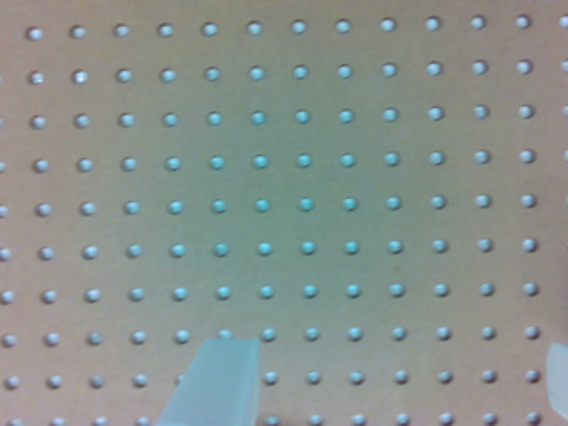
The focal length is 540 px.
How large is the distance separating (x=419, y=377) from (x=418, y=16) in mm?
206

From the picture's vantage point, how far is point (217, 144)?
313 mm

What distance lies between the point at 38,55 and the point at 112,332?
0.164 m

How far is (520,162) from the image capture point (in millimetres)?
311

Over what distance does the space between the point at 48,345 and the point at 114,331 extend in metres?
0.039

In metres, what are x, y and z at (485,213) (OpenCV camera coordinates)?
(0.114, 0.001, 0.312)

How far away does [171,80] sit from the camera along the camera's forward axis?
312 millimetres

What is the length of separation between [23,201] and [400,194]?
0.217 metres

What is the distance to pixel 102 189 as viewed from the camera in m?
0.315

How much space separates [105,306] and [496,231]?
0.229 meters

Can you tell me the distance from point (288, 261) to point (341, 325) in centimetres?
4.8

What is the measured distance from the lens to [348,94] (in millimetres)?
311

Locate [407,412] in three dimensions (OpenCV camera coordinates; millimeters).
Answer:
(71, 116, 318)

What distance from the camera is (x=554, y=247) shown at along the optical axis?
312 millimetres

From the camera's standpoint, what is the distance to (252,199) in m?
0.314

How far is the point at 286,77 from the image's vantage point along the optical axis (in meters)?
0.311

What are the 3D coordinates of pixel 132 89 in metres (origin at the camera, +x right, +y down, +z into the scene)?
(-0.087, -0.070, 0.313)

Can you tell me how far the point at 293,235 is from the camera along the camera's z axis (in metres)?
0.315
